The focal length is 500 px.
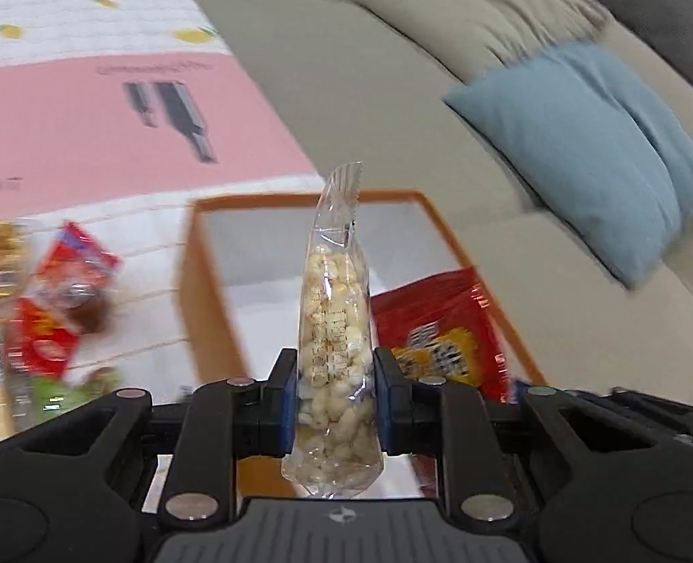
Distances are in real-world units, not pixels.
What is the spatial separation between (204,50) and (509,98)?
48.4 centimetres

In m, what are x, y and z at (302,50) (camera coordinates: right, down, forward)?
(-0.074, -0.388, 0.785)

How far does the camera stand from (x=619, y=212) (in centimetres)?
63.6

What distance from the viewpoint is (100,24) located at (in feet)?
2.097

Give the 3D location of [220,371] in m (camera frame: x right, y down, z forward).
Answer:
(-0.084, 0.061, 0.326)

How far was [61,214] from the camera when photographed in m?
0.418

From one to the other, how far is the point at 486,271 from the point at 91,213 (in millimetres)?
441

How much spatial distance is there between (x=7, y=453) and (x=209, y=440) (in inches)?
1.37

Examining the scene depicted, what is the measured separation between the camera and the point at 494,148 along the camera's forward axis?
2.497ft

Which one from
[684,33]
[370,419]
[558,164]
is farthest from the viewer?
[684,33]

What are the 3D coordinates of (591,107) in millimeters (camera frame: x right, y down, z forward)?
(409, -282, 730)

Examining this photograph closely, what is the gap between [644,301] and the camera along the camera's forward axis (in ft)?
2.109

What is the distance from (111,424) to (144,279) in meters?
0.360

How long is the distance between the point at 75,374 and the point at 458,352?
0.292 meters

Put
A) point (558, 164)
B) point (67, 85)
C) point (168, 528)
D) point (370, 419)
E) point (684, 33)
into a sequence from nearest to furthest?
point (168, 528), point (370, 419), point (67, 85), point (558, 164), point (684, 33)

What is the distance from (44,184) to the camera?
17.00 inches

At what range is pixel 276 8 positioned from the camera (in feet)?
2.861

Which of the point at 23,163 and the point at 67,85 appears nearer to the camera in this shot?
the point at 23,163

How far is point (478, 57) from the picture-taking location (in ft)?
2.804

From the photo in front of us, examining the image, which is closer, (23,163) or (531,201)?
(23,163)

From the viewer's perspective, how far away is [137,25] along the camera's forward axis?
66.9 cm

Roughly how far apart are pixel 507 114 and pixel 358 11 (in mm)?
476

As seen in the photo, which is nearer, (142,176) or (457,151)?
(142,176)
